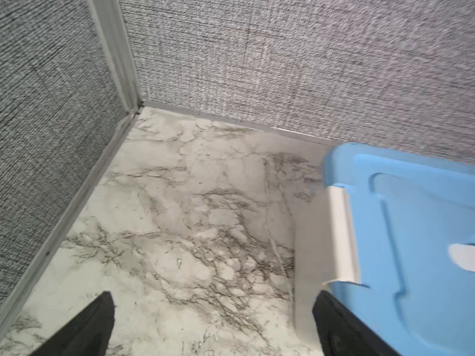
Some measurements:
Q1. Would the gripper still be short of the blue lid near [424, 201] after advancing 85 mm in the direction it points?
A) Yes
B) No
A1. A)

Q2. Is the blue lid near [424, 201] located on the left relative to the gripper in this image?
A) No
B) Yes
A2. A)

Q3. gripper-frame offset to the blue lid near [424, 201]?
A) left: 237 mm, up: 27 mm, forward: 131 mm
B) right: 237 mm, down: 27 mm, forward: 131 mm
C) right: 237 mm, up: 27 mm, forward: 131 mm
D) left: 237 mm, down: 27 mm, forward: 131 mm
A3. B)

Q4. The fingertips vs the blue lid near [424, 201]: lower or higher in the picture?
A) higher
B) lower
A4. B)

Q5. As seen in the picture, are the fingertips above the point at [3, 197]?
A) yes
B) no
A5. B)

